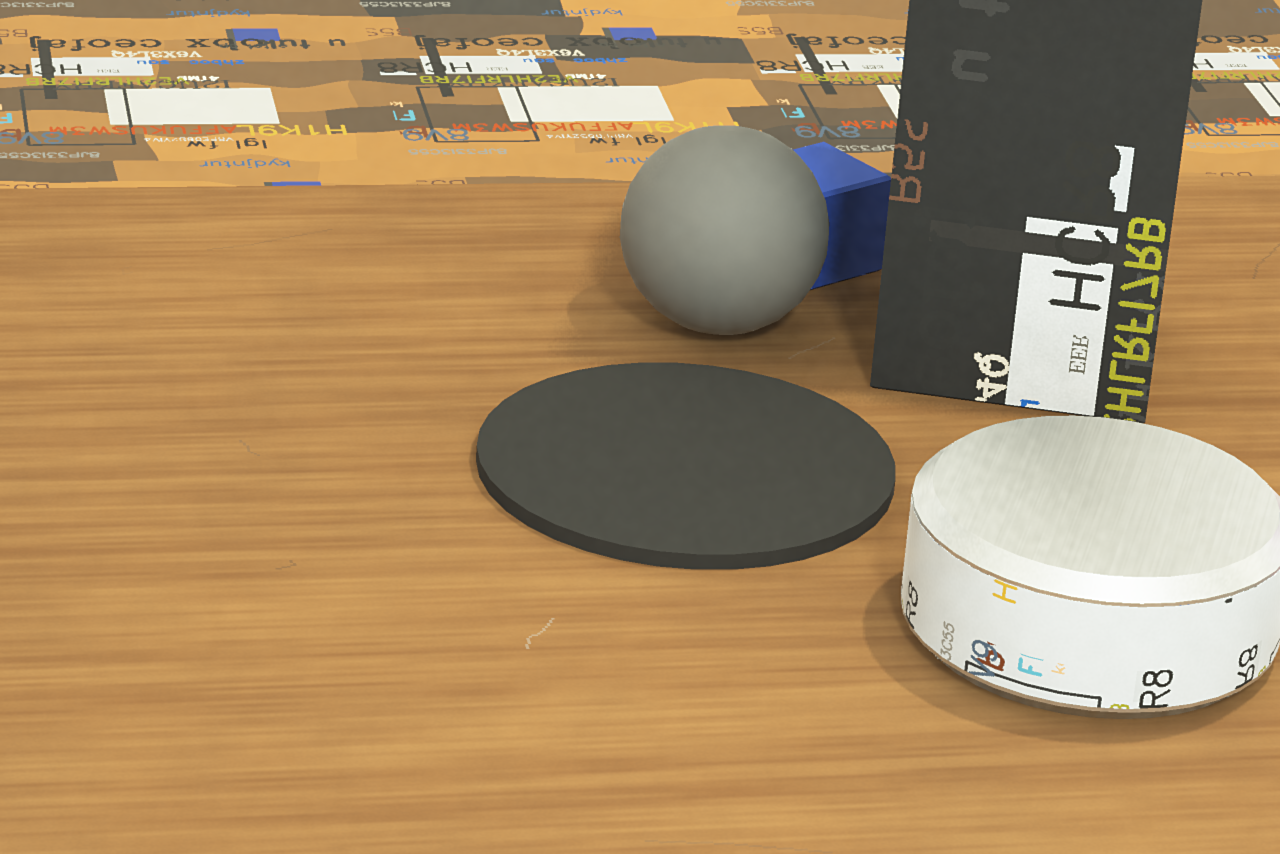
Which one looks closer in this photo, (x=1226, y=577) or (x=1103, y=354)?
(x=1226, y=577)

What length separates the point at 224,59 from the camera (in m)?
3.104

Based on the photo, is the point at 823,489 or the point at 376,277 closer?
the point at 823,489

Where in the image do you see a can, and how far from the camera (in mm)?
(1094, 566), 901 mm

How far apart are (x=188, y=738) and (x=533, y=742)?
7.2 cm

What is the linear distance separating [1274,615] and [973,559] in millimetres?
70

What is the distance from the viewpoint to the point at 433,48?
3.151m

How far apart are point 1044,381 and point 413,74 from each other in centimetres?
209.1

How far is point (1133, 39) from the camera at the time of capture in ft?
3.284

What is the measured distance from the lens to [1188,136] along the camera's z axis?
309.6 cm

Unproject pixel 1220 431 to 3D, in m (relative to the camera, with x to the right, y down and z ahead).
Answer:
(0.144, 0.001, 1.044)

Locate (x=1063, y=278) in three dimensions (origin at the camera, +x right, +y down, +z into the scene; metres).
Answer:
(0.104, -0.036, 1.031)

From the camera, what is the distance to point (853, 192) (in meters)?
1.097

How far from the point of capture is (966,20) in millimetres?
1006

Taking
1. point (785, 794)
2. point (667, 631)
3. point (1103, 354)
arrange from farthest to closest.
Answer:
point (1103, 354) > point (667, 631) > point (785, 794)

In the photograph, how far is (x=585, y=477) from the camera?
0.990m

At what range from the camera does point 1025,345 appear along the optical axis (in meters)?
1.040

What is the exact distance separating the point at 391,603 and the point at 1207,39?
241.6cm
